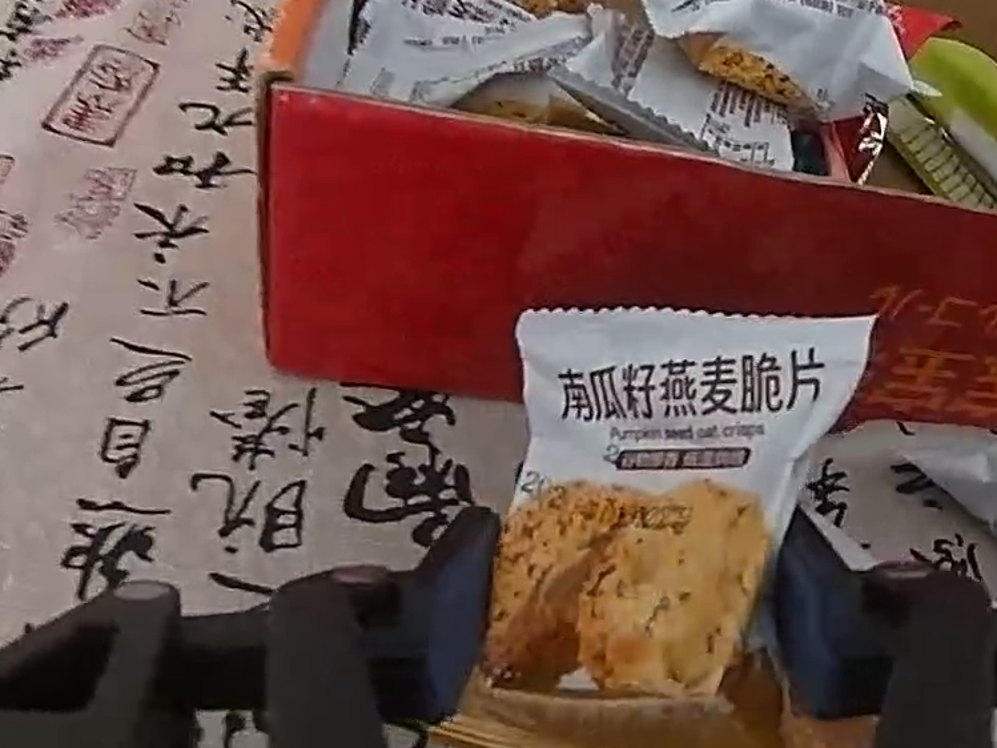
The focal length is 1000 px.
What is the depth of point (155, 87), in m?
0.26
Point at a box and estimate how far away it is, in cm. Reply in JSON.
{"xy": [409, 232], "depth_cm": 17.3}
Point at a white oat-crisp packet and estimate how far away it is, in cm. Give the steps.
Position in the image: (675, 430)
Opposite edges: (656, 696), (696, 313)
Apparent span = sqrt((696 - 656)^2 + (696 - 313)^2) = 385 px
Actual span ≈ 4.9 cm
Depth = focal length * actual span / apparent span = 1000 * 4.9 / 385 = 12.7 cm
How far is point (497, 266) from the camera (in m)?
0.18
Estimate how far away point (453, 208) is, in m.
0.17
